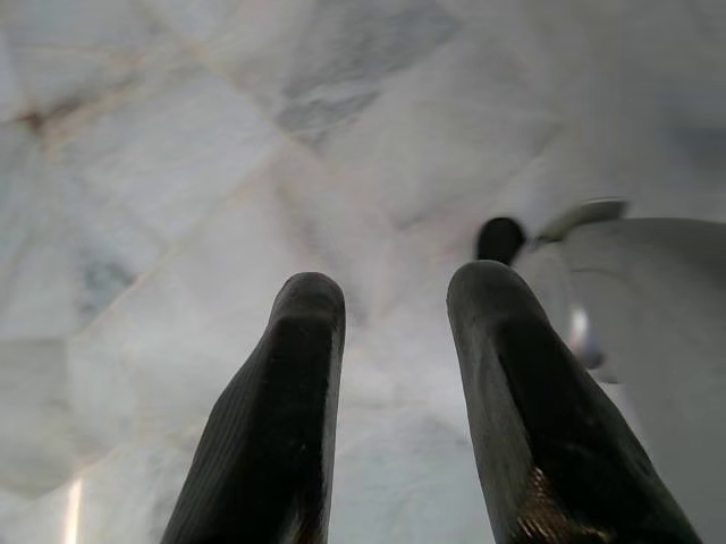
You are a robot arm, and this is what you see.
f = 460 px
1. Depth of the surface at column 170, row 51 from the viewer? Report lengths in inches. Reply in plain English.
The distance from the camera to the surface at column 170, row 51 comes out to 24.8 in.
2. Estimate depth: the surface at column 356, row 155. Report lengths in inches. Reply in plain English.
The surface at column 356, row 155 is at a depth of 24.4 in.
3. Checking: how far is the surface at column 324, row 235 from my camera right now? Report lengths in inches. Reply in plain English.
Relative to the camera, the surface at column 324, row 235 sits at a depth of 24.9 in.
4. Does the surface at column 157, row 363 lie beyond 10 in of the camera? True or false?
True
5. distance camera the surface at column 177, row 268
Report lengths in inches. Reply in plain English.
From where the picture was taken, the surface at column 177, row 268 is about 25.9 in away.
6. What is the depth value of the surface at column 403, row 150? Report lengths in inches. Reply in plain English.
The camera is separated from the surface at column 403, row 150 by 24.1 in.
